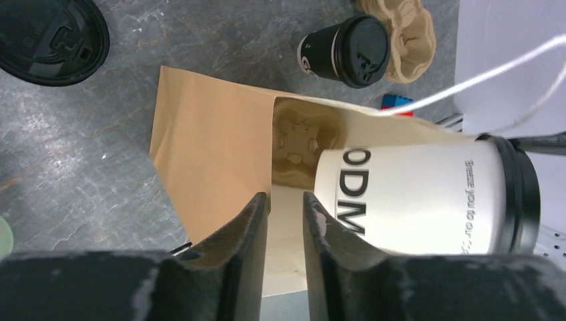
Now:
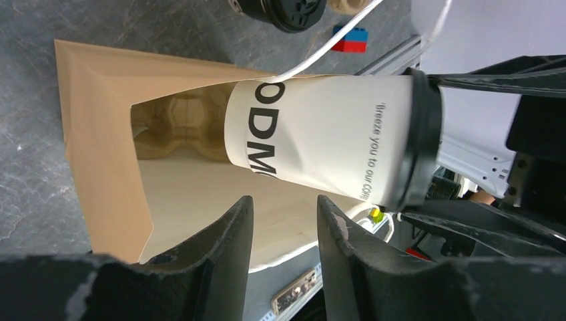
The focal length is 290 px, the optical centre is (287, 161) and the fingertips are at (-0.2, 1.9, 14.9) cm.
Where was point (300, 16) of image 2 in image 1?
[364, 73]
